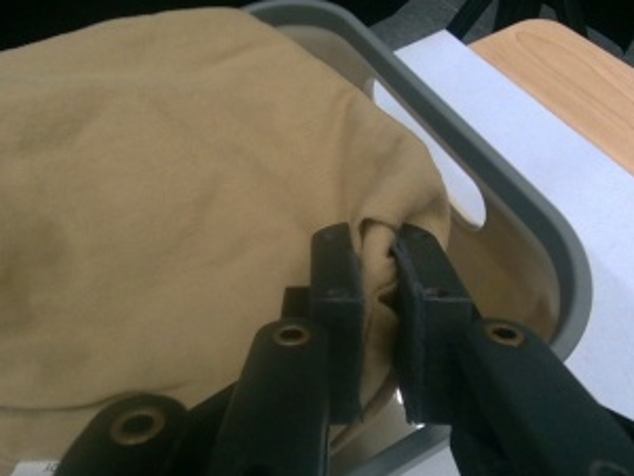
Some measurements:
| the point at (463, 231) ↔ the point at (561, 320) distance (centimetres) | 7 |
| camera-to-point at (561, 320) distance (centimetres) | 12 |
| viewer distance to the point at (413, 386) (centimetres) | 8 |
